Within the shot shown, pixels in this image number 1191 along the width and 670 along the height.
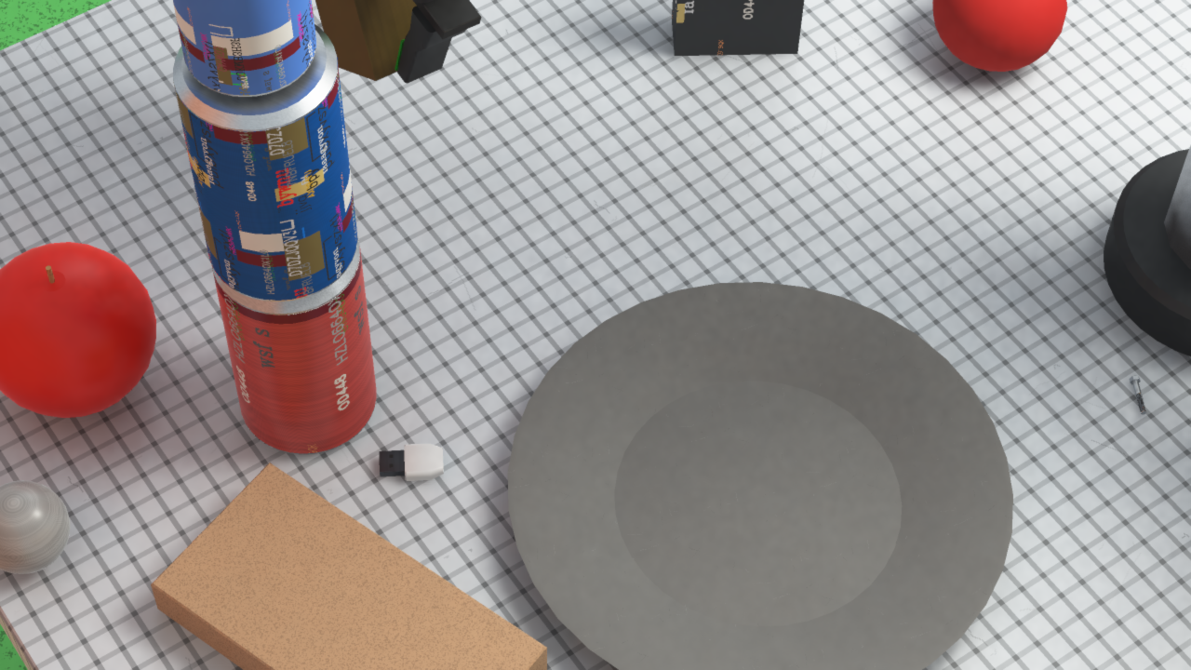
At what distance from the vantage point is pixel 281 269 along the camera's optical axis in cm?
98.6

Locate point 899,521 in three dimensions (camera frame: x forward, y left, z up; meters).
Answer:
(1.086, -0.143, -0.088)

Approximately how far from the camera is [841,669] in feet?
3.378

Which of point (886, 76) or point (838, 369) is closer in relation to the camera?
point (838, 369)

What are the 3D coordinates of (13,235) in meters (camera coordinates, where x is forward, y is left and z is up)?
(1.183, 0.298, 0.051)

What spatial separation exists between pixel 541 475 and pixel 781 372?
0.438ft

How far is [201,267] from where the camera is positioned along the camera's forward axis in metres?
1.173

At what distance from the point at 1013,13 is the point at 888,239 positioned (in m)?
0.138

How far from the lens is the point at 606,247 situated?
1.184 metres

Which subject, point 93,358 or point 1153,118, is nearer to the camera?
point 93,358

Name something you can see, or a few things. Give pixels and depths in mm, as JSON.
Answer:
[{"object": "USB stick", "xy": [413, 462], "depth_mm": 1098}, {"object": "ball", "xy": [31, 527], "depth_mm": 1039}]

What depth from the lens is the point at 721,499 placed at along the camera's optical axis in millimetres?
1092

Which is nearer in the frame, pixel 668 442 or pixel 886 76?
pixel 668 442

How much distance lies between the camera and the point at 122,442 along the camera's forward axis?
3.645 feet

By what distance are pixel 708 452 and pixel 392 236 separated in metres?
0.207

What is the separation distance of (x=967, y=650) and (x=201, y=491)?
0.365 meters

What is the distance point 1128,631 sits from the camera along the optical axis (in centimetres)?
105.8

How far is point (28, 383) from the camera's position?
107.0cm
